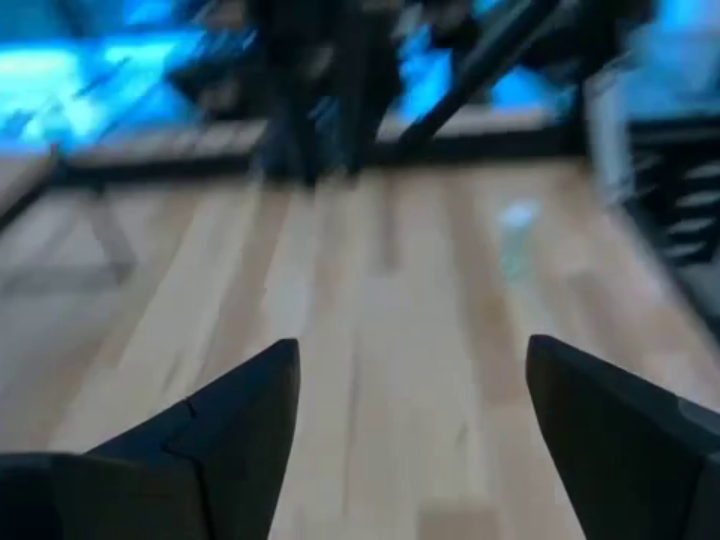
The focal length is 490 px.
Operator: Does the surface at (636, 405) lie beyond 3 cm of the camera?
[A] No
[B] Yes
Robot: [B]
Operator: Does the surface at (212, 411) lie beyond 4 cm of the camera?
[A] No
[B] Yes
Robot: [B]
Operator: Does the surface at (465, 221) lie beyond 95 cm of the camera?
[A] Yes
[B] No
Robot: [B]
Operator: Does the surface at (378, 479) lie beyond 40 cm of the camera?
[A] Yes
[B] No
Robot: [B]
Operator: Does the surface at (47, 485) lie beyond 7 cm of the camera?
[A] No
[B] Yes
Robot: [A]
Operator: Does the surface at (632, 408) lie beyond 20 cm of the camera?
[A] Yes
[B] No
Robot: [B]
